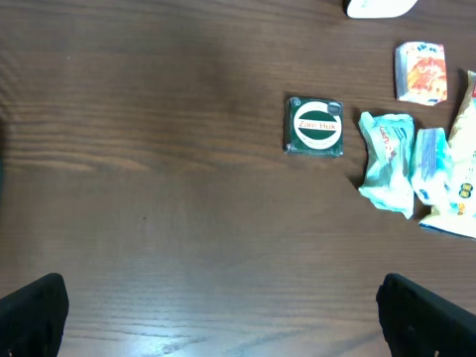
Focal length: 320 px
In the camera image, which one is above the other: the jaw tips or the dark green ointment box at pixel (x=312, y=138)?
The dark green ointment box at pixel (x=312, y=138)
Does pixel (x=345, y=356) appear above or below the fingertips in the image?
Below
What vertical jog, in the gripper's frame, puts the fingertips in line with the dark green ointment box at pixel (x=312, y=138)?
Down 47 millimeters
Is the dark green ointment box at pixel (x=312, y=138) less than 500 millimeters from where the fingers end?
Yes
